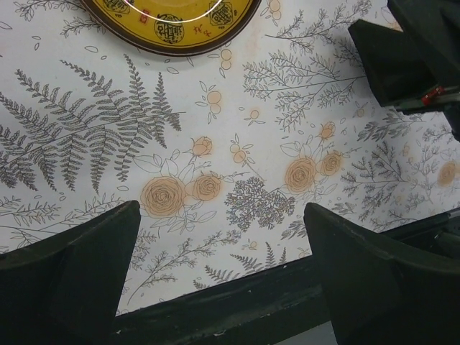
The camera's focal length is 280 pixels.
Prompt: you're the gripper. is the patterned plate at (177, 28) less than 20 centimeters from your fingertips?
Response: yes

